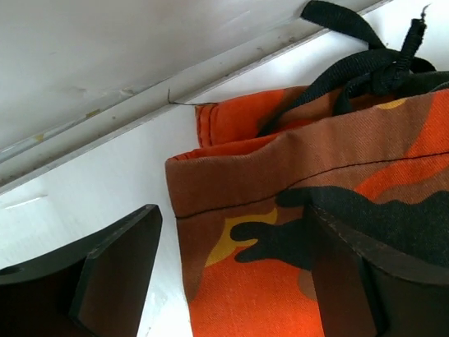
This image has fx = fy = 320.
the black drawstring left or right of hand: right
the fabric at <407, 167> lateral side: right
